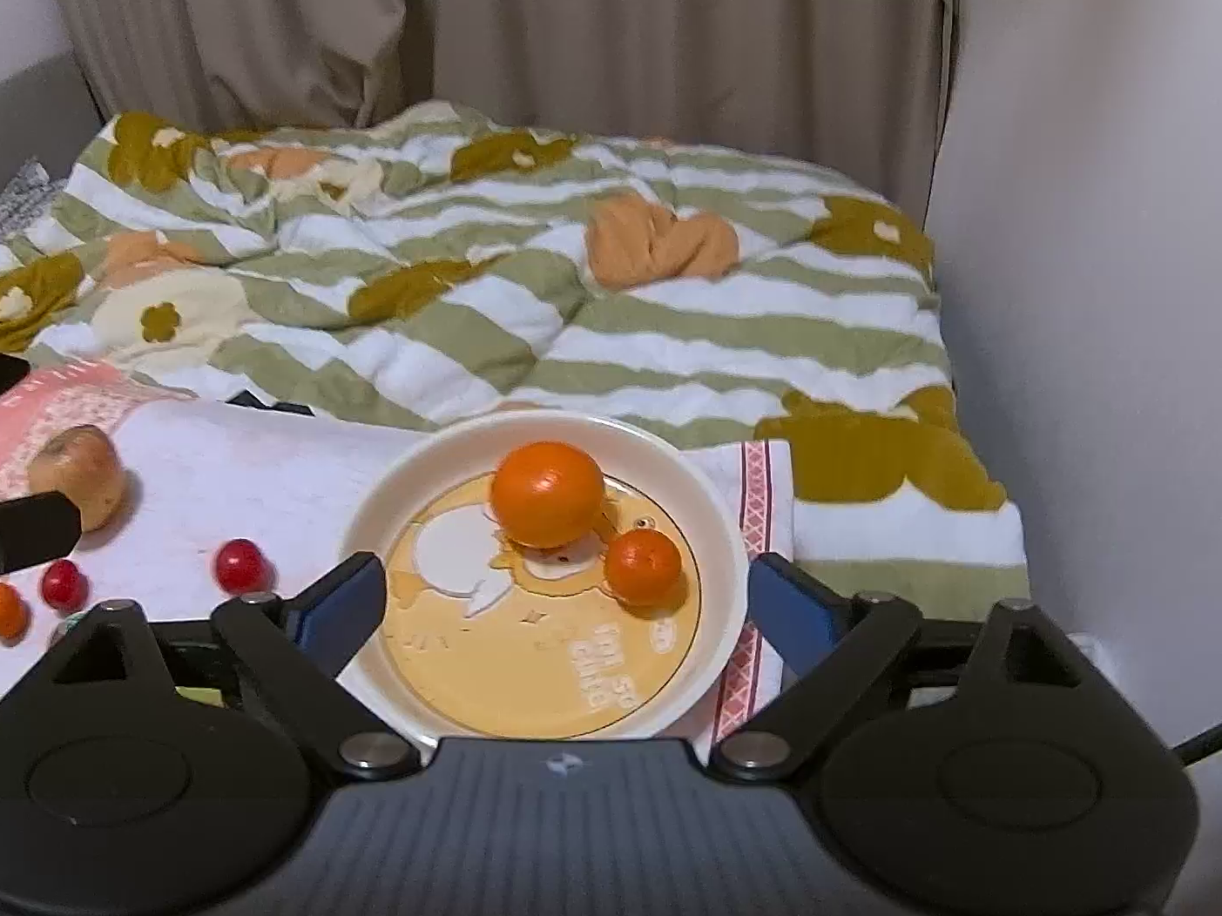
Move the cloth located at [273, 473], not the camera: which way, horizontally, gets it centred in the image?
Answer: right
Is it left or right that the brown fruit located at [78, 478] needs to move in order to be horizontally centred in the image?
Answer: right
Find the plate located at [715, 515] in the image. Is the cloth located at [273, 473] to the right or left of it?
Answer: left
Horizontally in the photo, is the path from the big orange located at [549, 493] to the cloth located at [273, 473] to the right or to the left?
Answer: left
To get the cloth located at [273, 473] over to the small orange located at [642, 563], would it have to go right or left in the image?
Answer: right
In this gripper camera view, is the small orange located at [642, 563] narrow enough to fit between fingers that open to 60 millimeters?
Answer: yes
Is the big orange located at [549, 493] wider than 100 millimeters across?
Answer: no
